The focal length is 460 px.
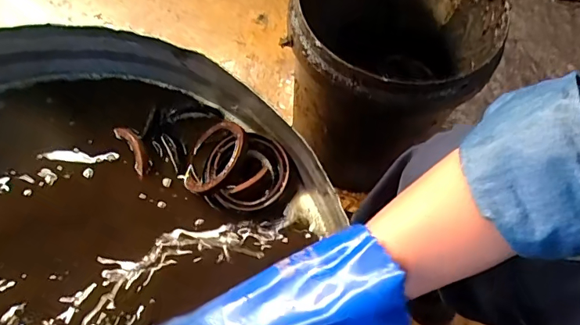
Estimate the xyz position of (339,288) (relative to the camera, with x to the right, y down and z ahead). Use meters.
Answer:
(0.031, 0.079, 0.287)

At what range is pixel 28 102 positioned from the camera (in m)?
0.543

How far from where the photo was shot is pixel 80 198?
1.617ft

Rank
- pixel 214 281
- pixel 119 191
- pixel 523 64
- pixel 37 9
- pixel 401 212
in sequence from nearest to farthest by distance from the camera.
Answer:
pixel 401 212
pixel 214 281
pixel 119 191
pixel 523 64
pixel 37 9

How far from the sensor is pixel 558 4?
37.52 inches

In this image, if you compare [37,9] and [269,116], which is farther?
[37,9]

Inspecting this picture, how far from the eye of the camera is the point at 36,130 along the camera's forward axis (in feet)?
1.717

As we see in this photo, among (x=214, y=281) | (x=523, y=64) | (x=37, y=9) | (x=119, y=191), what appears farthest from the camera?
(x=37, y=9)

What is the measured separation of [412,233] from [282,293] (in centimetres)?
9.3

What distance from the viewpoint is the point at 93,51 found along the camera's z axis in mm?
527

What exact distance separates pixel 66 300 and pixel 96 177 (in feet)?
0.429

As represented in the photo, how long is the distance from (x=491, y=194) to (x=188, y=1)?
894mm

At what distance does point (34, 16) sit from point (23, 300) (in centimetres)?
80.8

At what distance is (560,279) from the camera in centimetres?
35.2

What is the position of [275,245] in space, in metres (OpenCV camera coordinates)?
(-0.015, 0.086, 0.472)

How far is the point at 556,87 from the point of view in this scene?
28.4 centimetres

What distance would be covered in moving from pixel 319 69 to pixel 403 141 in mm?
175

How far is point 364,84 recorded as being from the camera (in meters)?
0.557

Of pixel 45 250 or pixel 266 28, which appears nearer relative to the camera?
pixel 45 250

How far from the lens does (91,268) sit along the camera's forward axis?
0.463 metres

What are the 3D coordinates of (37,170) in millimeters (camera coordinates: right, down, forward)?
(-275, 9, 500)

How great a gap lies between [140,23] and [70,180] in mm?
626

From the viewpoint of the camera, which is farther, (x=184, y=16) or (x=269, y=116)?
(x=184, y=16)
